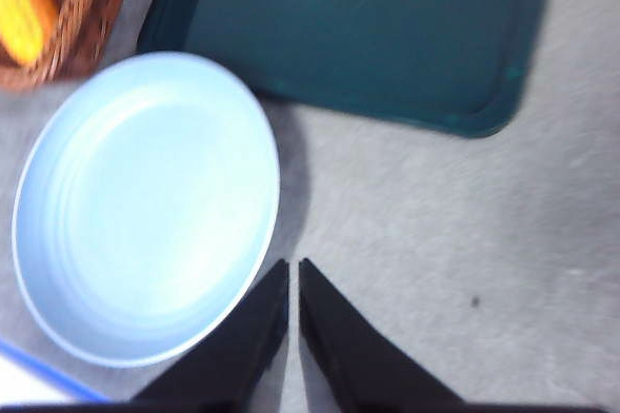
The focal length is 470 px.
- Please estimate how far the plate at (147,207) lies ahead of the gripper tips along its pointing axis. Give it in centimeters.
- 18.7 cm
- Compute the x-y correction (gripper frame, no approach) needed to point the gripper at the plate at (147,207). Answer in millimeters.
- left 99 mm; down 76 mm
